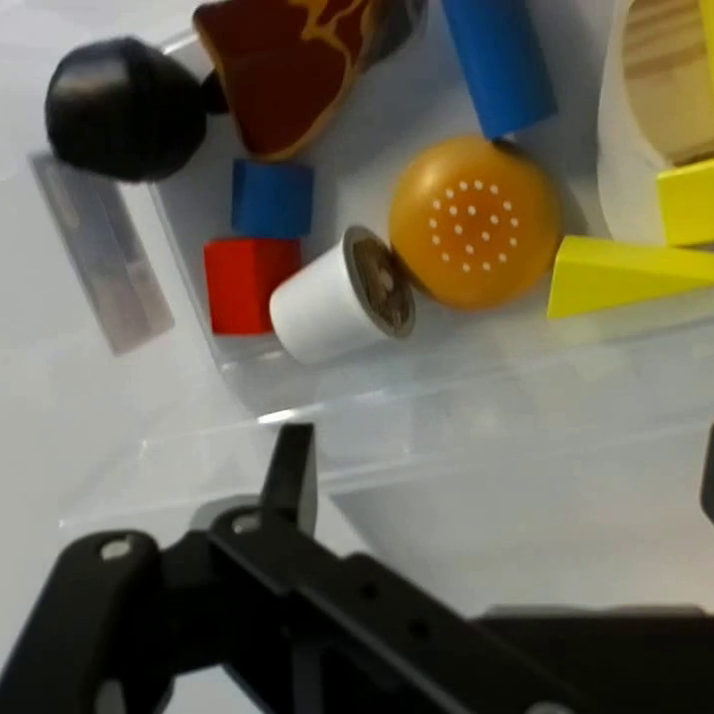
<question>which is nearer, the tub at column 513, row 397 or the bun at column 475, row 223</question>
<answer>bun</answer>
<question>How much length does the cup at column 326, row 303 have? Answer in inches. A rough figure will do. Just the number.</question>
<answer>2</answer>
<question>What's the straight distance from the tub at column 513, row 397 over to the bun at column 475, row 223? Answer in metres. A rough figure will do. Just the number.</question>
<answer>0.09</answer>
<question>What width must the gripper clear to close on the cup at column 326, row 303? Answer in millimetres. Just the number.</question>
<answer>41</answer>
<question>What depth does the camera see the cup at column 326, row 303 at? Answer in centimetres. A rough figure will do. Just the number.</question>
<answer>29</answer>
